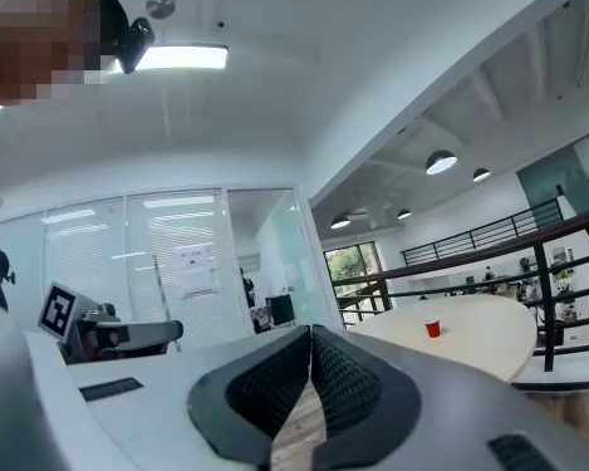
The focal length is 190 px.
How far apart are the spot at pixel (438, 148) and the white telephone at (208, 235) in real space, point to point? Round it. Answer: No white telephone in view
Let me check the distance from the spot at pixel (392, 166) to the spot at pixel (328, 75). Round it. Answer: 12 ft
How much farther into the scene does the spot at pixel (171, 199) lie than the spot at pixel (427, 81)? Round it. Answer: 3 ft
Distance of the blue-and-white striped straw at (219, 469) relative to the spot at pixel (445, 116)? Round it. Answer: Not visible
